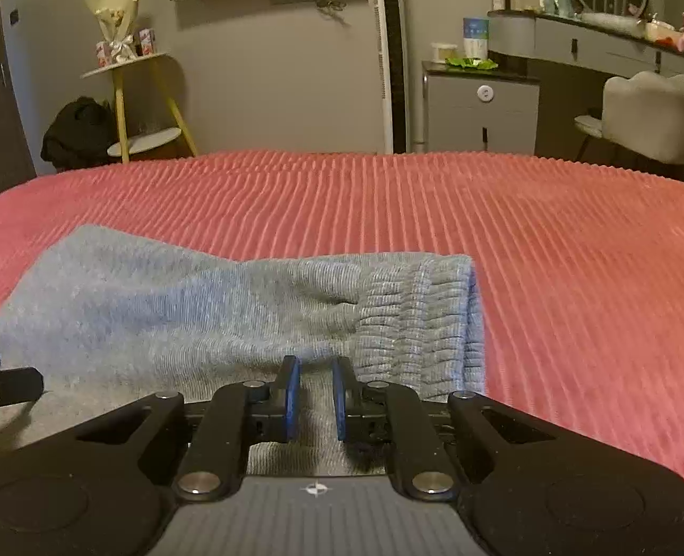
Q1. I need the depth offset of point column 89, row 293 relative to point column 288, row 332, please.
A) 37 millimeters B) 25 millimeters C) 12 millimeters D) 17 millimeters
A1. A) 37 millimeters

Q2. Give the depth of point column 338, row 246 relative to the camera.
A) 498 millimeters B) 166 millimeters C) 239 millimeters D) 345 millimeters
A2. D) 345 millimeters

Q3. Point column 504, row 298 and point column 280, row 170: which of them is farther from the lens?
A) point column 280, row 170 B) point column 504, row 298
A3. A) point column 280, row 170

